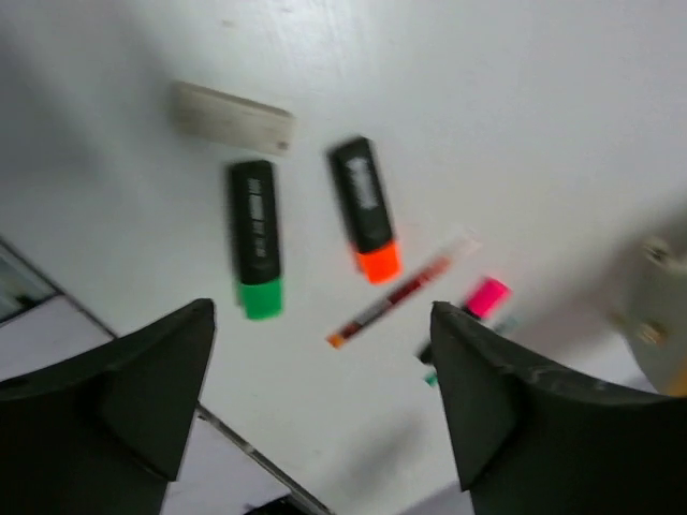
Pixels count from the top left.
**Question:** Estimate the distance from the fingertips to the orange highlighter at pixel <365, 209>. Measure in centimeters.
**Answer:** 11.3

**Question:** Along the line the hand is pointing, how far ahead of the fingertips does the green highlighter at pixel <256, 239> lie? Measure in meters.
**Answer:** 0.075

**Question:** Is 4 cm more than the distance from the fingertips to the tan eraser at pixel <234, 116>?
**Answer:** nope

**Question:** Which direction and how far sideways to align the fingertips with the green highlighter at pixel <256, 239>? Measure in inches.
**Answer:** 1.5 left

